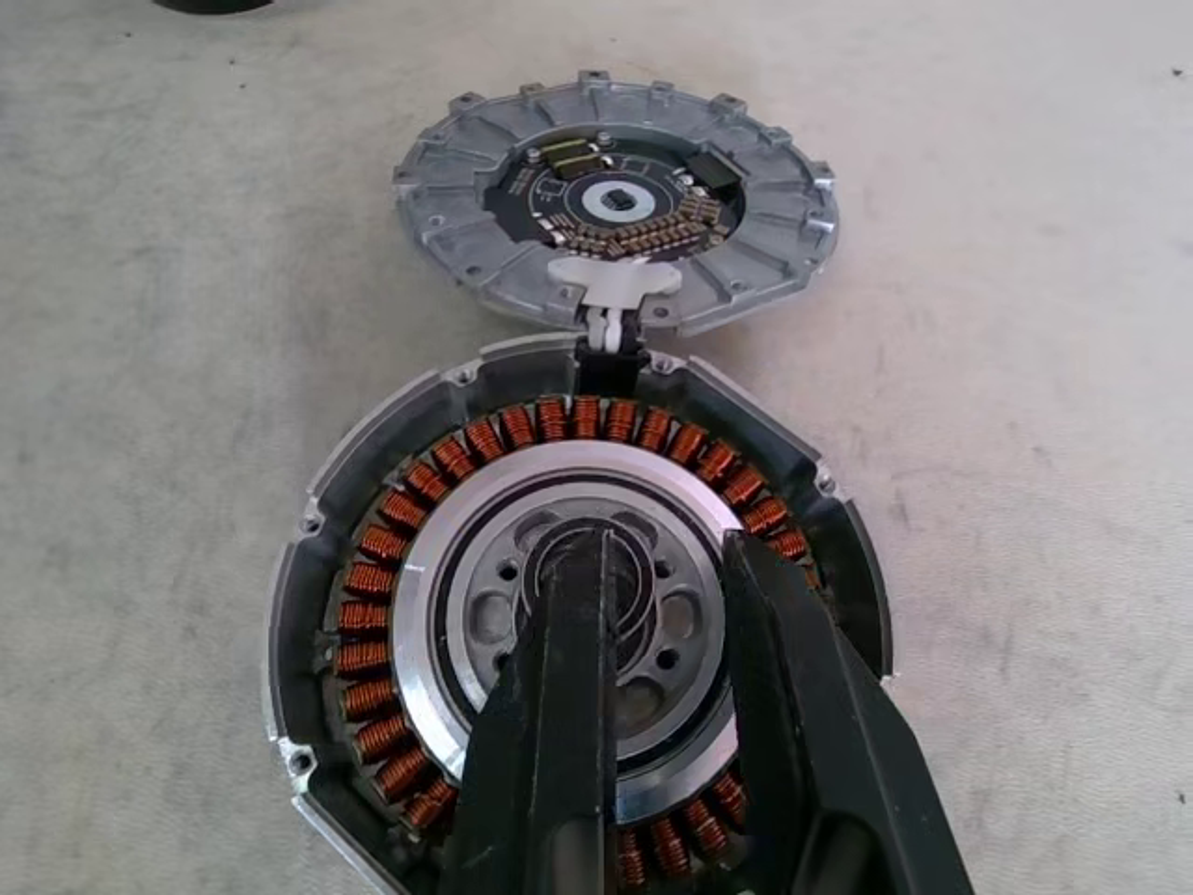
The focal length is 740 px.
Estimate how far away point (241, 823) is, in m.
0.118
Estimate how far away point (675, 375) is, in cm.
12.7
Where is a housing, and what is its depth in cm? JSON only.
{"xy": [321, 560], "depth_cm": 11.4}
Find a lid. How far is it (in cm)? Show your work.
Position in the image: (746, 232)
Edge pixels: (397, 190), (838, 213)
Apparent size = sqrt((838 - 397)^2 + (213 - 190)^2) = 442 px
Actual size: about 8.9 cm
Distance = focal length * actual size / apparent size = 740 * 8.9 / 442 = 14.9 cm
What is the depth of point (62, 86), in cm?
17.5
